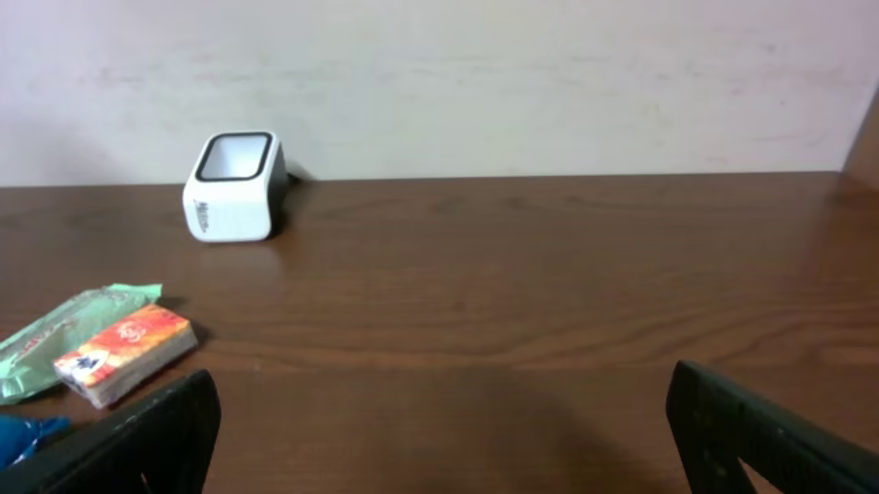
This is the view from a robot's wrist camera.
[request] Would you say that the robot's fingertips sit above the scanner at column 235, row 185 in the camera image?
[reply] no
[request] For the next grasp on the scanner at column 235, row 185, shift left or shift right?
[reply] left
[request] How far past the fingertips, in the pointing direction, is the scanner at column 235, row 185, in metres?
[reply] about 0.361 m
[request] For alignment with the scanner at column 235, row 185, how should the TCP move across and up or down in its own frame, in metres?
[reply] 0.205 m to the left and 0.061 m down
